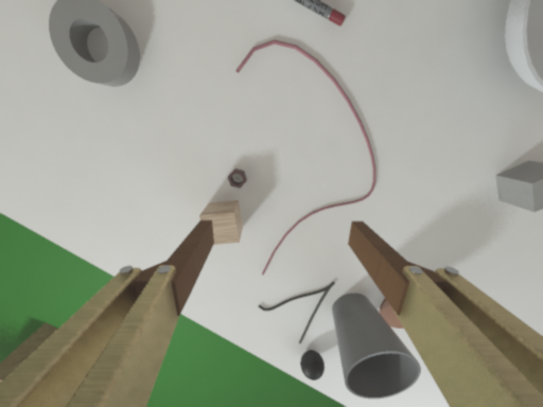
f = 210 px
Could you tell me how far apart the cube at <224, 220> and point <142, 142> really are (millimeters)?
126 millimeters
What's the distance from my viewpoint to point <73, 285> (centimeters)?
144.3 centimeters
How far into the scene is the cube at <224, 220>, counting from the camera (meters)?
0.224 meters
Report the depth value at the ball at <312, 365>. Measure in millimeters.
326 millimeters
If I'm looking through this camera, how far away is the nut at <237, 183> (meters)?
0.242 meters
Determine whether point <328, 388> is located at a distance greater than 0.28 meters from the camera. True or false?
True
